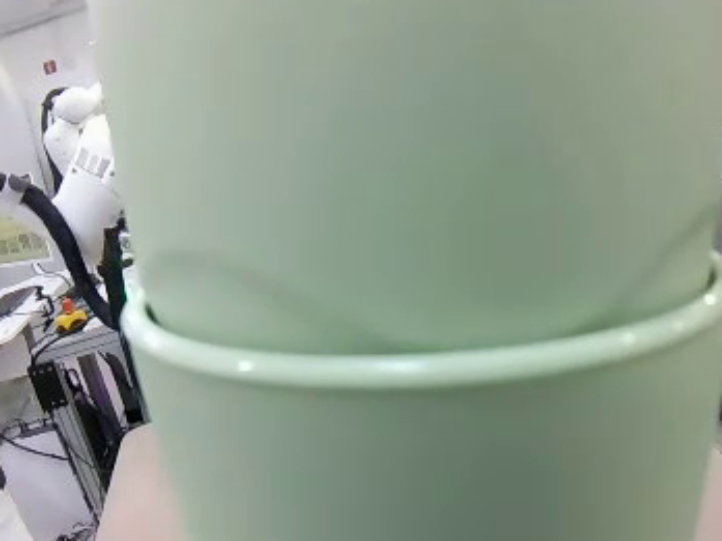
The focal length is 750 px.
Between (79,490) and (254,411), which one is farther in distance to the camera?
(79,490)

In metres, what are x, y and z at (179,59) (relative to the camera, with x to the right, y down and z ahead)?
(-0.017, -0.020, 0.066)

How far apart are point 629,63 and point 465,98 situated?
16mm

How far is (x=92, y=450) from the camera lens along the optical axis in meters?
2.48

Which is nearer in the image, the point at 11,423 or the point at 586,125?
the point at 586,125

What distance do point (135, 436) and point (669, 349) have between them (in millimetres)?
1003

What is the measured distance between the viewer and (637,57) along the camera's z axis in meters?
0.06

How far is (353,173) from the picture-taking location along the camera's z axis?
2.49 inches

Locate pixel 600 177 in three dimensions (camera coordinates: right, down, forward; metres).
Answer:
(0.021, -0.009, 0.064)

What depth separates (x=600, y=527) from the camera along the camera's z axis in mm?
72

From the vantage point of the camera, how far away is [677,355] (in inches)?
2.86

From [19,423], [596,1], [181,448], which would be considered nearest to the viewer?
[596,1]

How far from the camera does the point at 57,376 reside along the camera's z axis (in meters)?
2.32

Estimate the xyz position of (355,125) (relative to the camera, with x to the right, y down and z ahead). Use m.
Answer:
(0.000, -0.012, 0.062)

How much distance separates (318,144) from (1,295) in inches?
126.43

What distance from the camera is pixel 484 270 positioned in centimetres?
7.0

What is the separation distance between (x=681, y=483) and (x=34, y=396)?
262.8cm

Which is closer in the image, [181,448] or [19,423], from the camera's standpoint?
[181,448]

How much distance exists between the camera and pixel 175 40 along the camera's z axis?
0.215 ft

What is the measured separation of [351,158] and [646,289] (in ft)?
0.11

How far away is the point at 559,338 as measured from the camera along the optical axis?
70mm

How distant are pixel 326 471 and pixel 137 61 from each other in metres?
0.04

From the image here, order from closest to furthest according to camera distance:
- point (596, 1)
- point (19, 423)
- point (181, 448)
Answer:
1. point (596, 1)
2. point (181, 448)
3. point (19, 423)
